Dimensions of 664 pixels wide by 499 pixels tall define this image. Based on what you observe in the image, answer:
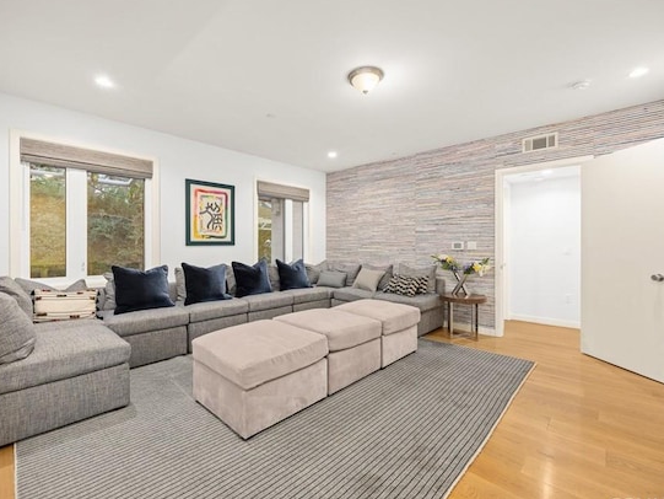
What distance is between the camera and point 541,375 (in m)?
2.98

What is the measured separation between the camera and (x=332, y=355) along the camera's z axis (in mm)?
2516

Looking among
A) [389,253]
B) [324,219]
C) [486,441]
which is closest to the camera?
[486,441]

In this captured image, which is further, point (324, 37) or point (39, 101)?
point (39, 101)

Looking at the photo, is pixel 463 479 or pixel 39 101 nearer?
pixel 463 479

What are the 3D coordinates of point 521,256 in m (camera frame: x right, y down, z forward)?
(2.98, 0.11, 5.29)

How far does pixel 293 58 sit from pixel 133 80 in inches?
56.3

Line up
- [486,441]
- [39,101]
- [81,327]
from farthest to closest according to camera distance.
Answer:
[39,101], [81,327], [486,441]

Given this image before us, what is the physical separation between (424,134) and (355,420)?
3.43m

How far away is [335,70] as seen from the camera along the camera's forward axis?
2619 mm

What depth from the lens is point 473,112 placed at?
349cm

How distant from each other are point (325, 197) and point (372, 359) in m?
4.02

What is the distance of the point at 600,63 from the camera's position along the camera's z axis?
8.49 feet

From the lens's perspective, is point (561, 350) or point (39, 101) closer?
point (39, 101)

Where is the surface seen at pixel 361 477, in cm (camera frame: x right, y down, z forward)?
(14, 112, 160)

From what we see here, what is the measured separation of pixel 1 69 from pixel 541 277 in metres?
6.58

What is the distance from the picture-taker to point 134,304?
3.15 m

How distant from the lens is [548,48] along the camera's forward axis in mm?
2379

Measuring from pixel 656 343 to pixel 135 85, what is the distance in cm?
503

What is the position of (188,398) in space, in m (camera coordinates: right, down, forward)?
(-1.07, 1.11, 2.37)

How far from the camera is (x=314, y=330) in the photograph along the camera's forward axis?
2.58 m

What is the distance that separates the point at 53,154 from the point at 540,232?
247 inches

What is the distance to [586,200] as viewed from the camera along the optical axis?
11.6 ft
